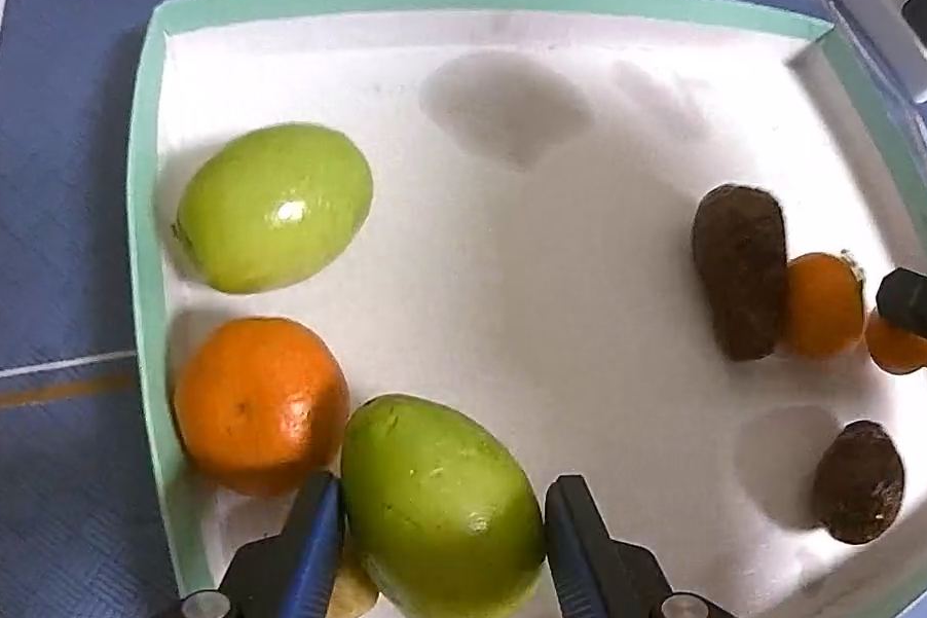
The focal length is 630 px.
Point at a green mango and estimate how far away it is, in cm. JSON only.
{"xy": [440, 505], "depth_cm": 10.4}
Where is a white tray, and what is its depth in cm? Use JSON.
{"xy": [543, 134], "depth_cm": 20.1}
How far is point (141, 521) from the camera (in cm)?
13.8
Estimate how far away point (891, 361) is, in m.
0.18
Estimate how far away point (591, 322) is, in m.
0.18
